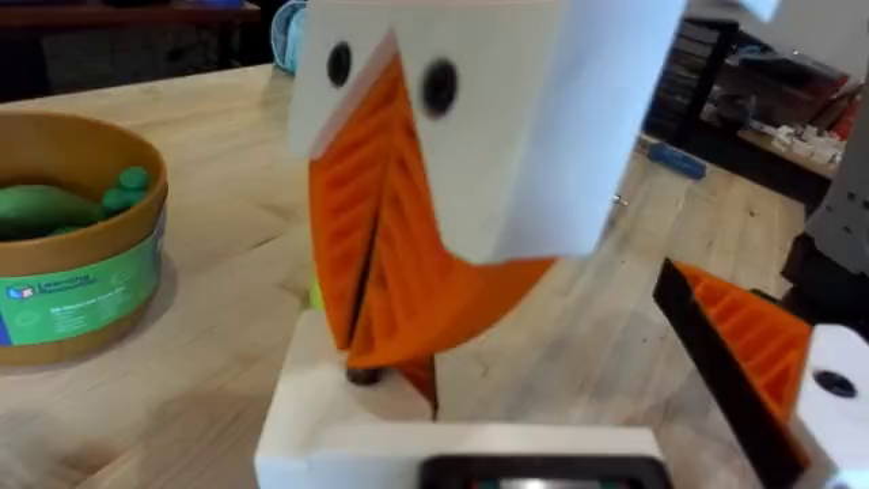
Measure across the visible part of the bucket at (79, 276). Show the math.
Real span ≈ 14.4 cm
Opposite edges: (84, 118), (84, 353)
Span in the image = 353 - 118 = 235 px
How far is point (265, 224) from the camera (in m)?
0.438
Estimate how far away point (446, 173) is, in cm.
10.5
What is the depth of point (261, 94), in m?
0.653
